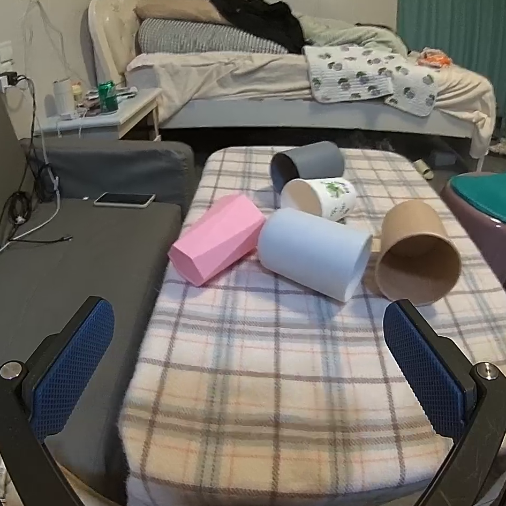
Query: please estimate depth for the brown paper cup at (418, 253)
(Unit: centimeters) Number only.
Result: 35.1
Query: Along the viewing direction, how far away is the pink faceted cup at (217, 240) (centimeters)? Number only.
Result: 32.5
Query: What's the distance between the phone at (125, 199) and the brown paper cup at (418, 253) (centimeters)? Number only.
Result: 75.2
Query: Camera-to-pale blue cup at (314, 261) range (centimeters)? Number only.
Result: 29.5
Query: Would a 3 centimetres slot accommodate the pink faceted cup at (217, 240) widthwise? Yes or no?
Result: no
Query: Order the grey cup at (306, 165) and the bed at (314, 76) by distance to the camera: which is closest?
Result: grey cup
